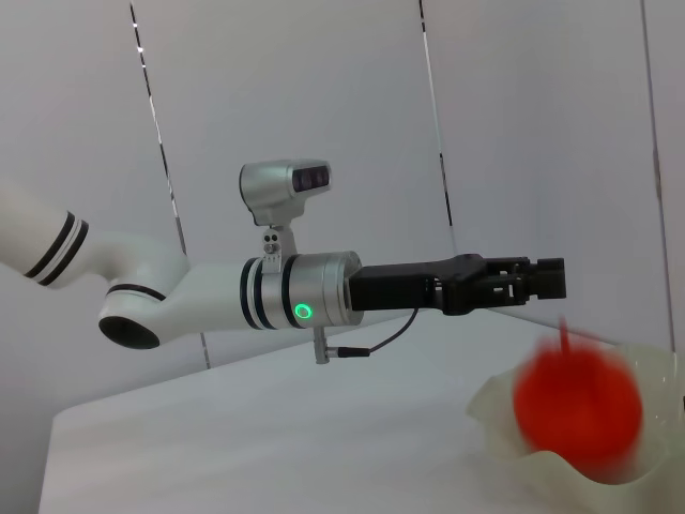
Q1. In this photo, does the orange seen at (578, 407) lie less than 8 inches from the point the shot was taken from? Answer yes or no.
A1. no

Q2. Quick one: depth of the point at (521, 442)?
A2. approx. 19.0 inches

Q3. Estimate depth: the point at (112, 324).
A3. approx. 20.1 inches

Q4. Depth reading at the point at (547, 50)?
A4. approx. 28.7 inches

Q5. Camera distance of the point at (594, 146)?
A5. approx. 27.3 inches

